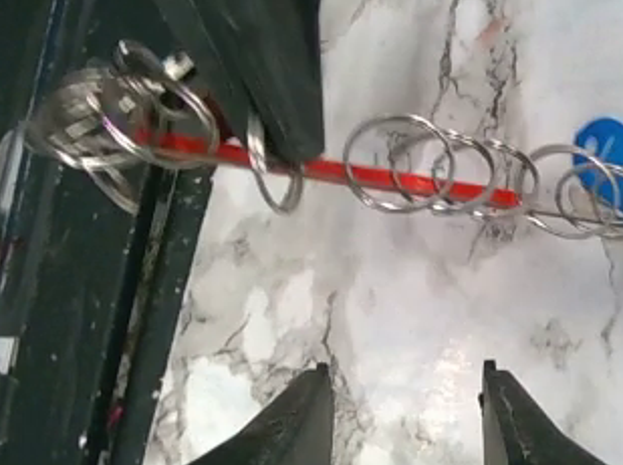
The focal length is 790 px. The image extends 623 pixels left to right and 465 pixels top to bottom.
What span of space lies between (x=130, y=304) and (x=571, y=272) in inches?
7.05

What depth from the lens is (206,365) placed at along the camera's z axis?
1.016ft

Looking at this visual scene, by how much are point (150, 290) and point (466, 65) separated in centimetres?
15.3

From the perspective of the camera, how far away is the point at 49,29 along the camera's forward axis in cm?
34.9

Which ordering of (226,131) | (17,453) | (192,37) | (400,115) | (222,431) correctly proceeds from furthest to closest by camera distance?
(17,453)
(222,431)
(400,115)
(226,131)
(192,37)

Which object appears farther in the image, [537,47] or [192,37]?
[537,47]

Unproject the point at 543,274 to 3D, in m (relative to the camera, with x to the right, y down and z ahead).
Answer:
(0.076, 0.014, 0.251)

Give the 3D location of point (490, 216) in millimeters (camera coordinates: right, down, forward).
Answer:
(60, -5, 260)

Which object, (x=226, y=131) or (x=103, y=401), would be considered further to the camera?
(x=103, y=401)

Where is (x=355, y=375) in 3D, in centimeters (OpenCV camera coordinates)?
(1.6, 5.1, 28.1)

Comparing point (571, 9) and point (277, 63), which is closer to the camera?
point (277, 63)

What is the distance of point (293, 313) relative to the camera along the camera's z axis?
0.962 feet

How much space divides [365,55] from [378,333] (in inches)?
3.87

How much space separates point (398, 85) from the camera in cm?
27.9

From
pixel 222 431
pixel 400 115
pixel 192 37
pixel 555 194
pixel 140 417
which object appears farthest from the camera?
pixel 140 417

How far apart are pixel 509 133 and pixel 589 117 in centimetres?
2.7

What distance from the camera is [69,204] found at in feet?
1.13

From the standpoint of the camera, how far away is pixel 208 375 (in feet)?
1.01

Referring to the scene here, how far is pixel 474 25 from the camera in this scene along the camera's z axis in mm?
267

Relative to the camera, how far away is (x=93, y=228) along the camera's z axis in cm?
33.9

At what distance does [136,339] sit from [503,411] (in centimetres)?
23.6

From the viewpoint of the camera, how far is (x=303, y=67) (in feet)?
0.49

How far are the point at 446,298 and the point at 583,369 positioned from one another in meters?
0.05
